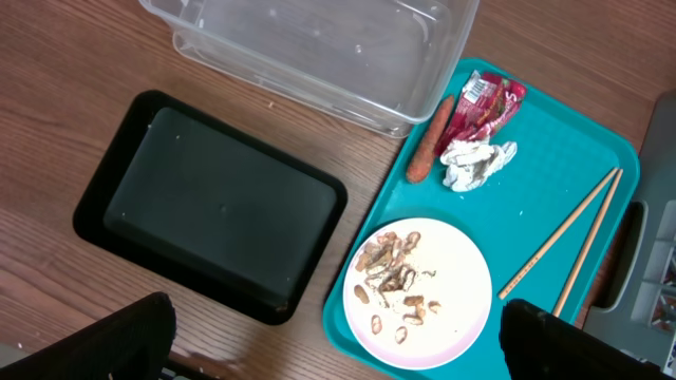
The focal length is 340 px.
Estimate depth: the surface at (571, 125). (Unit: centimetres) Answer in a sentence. Seen from the camera, the surface at (571, 125) lies at a depth of 46.1 centimetres.
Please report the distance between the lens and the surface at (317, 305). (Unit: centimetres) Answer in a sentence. The distance from the camera to the surface at (317, 305) comes out to 43.2 centimetres.
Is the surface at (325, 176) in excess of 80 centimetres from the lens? no
